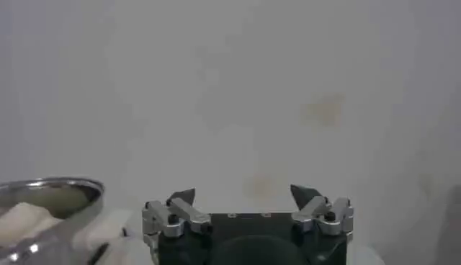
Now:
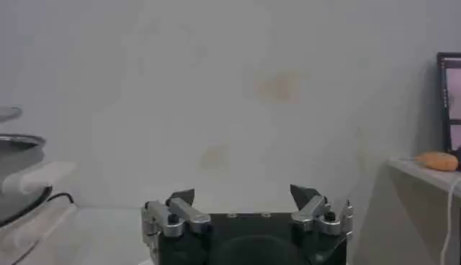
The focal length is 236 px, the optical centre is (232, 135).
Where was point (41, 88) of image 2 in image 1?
[95, 126]
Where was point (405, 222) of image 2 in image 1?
out of view
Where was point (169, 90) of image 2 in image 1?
[212, 121]
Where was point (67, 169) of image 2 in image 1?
[125, 219]
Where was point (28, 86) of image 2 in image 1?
[85, 125]
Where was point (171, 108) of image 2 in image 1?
[214, 139]
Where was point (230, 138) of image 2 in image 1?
[275, 167]
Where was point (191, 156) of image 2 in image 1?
[237, 186]
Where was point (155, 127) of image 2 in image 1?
[200, 158]
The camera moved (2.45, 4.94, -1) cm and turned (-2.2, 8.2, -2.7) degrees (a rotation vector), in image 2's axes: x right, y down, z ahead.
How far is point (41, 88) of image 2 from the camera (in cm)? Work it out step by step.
In image 1: (95, 126)
Lens distortion: small
With the camera's turn undone = (95, 126) rotated by (2.2, -8.2, 2.7) degrees = (46, 108)
Shift in y = 108 − 88 = 20 px
Pixels from centre = 108 − 135 = -27 px
Depth = (focal length × move down − pixels from centre × move ahead) ÷ shift = (236 × 4.94 − (-27) × (-1)) ÷ 20 = (1165.84 − 27) ÷ 20 = 1138.84 ÷ 20 = 56.9 cm
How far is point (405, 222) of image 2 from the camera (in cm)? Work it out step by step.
In image 1: out of view, so can't triangulate
Depth by eye ≈ 64.1 cm
